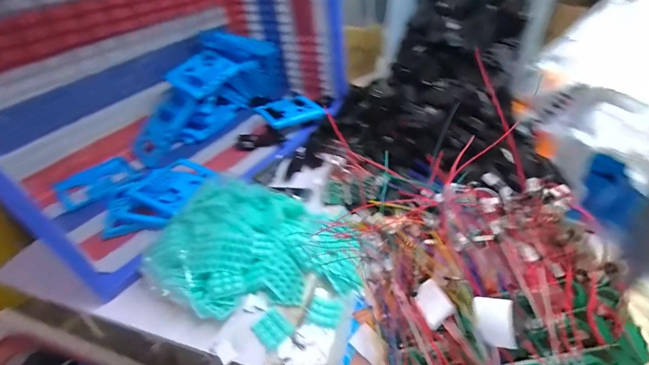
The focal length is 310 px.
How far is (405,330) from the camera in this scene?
0.790 ft

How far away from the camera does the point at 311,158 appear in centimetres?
82.0

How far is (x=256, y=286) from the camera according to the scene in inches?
20.52

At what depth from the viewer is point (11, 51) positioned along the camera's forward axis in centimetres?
66.2

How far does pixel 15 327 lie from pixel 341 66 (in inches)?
45.11

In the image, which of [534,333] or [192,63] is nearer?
[534,333]

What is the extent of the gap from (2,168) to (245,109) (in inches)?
24.91

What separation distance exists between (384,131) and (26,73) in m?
0.804

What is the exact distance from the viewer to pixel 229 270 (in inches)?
20.68

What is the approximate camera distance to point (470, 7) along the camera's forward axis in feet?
2.960

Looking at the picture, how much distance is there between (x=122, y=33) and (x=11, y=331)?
831 millimetres

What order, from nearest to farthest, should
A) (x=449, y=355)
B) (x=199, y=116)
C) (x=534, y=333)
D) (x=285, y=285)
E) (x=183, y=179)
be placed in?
(x=534, y=333) → (x=449, y=355) → (x=285, y=285) → (x=183, y=179) → (x=199, y=116)

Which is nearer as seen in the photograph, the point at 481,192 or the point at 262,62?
the point at 481,192

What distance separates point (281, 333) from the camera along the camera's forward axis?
473mm

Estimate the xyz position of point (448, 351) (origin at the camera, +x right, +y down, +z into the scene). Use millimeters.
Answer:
(88, 120, 220)

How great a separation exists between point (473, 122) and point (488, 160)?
97mm

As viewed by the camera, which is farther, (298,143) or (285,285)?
(298,143)

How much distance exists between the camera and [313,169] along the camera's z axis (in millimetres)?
818

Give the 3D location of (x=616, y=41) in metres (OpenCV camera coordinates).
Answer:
(0.757, -0.364, 0.806)

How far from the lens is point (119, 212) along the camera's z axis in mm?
661

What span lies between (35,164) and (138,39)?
1.315ft

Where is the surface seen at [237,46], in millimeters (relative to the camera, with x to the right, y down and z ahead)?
(-276, -434, 991)

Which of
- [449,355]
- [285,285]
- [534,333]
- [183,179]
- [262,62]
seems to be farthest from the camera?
[262,62]
